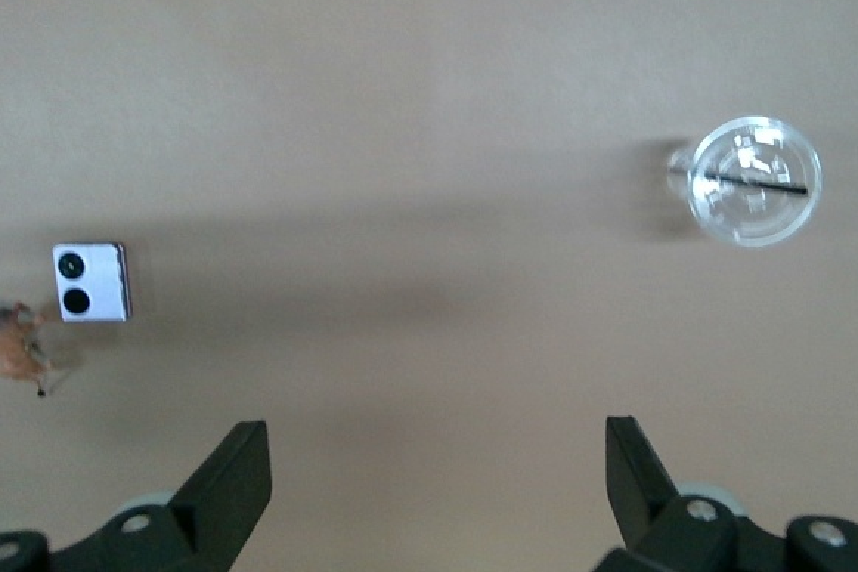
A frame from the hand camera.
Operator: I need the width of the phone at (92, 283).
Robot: Around 7.9 cm across.
